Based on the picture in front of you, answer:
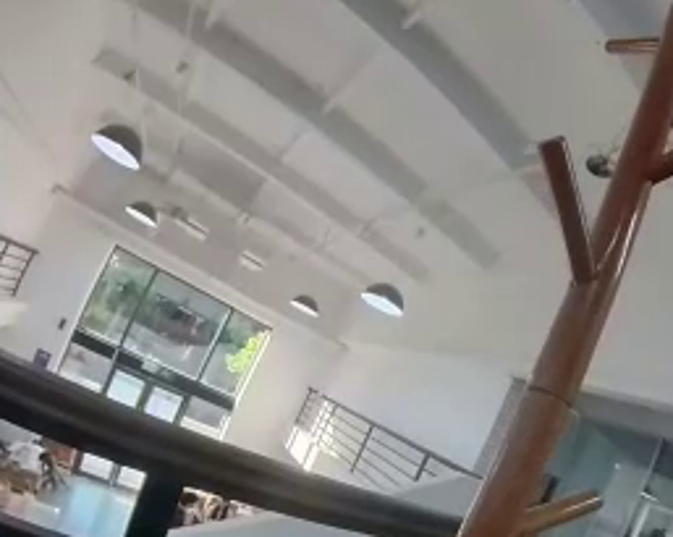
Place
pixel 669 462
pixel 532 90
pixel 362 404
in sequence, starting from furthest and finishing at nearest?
pixel 362 404, pixel 669 462, pixel 532 90

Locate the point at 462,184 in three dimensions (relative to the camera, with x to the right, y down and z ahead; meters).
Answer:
(1.282, -0.932, 4.179)

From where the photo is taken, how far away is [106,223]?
614.1 centimetres

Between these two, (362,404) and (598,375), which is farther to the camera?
(362,404)

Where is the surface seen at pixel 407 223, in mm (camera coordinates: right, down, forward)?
(867, -579, 5092)

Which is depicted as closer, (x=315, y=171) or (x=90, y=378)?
(x=315, y=171)

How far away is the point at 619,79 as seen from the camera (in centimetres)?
225.4

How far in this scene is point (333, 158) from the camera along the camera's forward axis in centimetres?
480.7

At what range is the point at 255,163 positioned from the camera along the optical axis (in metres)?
5.262

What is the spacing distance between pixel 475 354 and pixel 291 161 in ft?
10.873

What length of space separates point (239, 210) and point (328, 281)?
1796 millimetres

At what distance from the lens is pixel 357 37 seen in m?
3.424

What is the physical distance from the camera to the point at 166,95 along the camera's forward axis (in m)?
4.851

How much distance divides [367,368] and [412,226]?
2.380 meters

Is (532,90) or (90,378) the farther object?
(90,378)

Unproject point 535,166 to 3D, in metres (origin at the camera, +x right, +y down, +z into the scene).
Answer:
(1.741, -1.023, 3.421)

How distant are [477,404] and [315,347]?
3.149 metres

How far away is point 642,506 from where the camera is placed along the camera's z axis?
322.4 centimetres

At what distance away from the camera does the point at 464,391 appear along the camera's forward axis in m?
4.451

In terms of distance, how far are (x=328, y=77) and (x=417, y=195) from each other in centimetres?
154.8

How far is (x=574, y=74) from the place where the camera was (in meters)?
2.501

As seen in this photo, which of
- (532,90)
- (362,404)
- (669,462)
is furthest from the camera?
(362,404)

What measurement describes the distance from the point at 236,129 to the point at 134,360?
12.150ft
